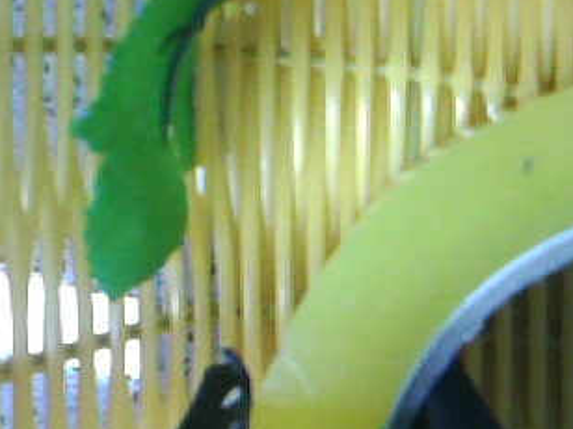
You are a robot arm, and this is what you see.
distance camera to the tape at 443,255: 0.097 meters
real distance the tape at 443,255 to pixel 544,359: 0.067 meters
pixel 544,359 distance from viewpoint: 0.155 meters
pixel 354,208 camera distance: 0.157 meters
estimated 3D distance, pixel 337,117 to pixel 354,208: 0.016 meters
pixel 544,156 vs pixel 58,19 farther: Pixel 58,19
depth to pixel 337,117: 0.157 meters
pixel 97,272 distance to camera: 0.145 meters
